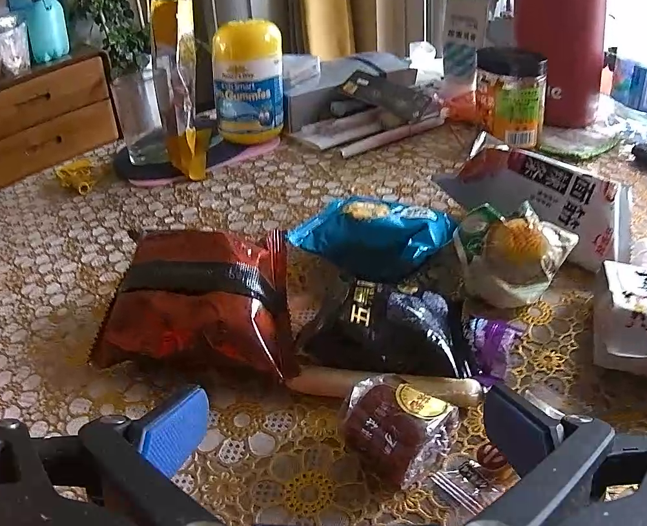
Looking through the camera, the spot at (x=8, y=182) is about 48.6 inches away.
The spot at (x=320, y=26) and the spot at (x=8, y=182) are 42.1 inches apart.
From the lens, the spot at (x=244, y=161) is about 15.8 inches away.
